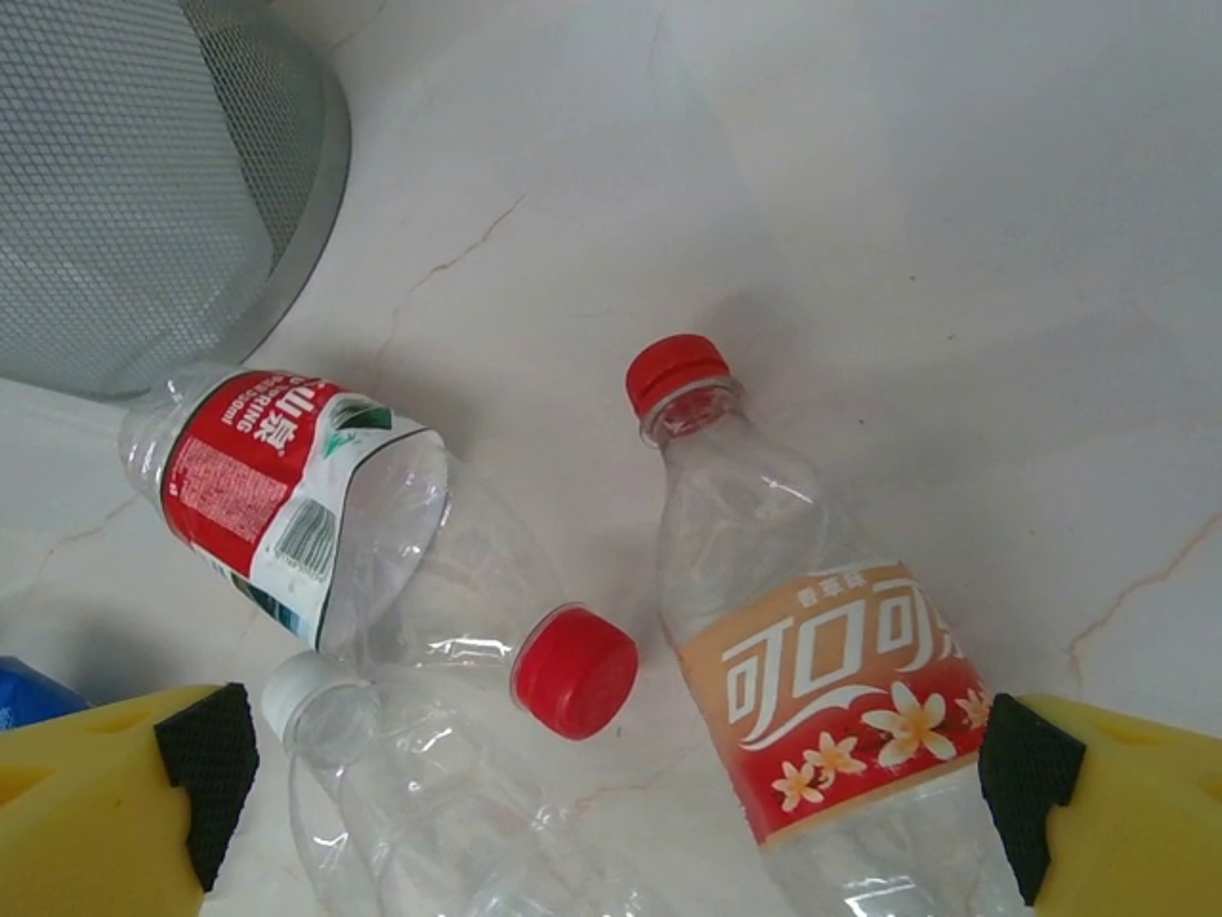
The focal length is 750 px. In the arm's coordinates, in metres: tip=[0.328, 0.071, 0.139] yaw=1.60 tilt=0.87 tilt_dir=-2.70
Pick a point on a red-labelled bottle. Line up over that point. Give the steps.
Red-labelled bottle: at (270, 480)
Spot straight below the gripper: (760, 717)
Error right in the picture: about -0.172 m
Error up in the picture: about 0.075 m
Picture right, in the arm's axes = (cos(yaw), sin(yaw)) = (cos(1.60), sin(1.60)) = (-0.029, 1.000)
Picture up, in the arm's axes = (-sin(yaw), cos(yaw)) = (-1.000, -0.029)
Move = error right * picture right + error up * picture up = -0.172 * (-0.029, 1.000) + 0.075 * (-1.000, -0.029) = (-0.070, -0.174) m
Goal = tip + move = (0.328, 0.071) + (-0.070, -0.174) = (0.258, -0.103) m
Length of the move = sqrt((-0.070)^2 + (-0.174)^2) = 0.188 m
Lined up before moving (within 0.02 m)? 0.188 >= 0.02, so no
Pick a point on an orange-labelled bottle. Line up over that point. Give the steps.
Orange-labelled bottle: at (821, 690)
Spot straight below the gripper: (760, 717)
Error right in the picture: about 0.013 m
Error up in the picture: about 0.006 m
Picture right, in the arm's axes = (cos(yaw), sin(yaw)) = (cos(1.60), sin(1.60)) = (-0.029, 1.000)
Picture up, in the arm's axes = (-sin(yaw), cos(yaw)) = (-1.000, -0.029)
Move = error right * picture right + error up * picture up = 0.013 * (-0.029, 1.000) + 0.006 * (-1.000, -0.029) = (-0.006, 0.013) m
Goal = tip + move = (0.328, 0.071) + (-0.006, 0.013) = (0.322, 0.084) m
Length of the move = sqrt((-0.006)^2 + 0.013^2) = 0.014 m
Lined up before moving (within 0.02 m)? 0.014 < 0.02, so yes
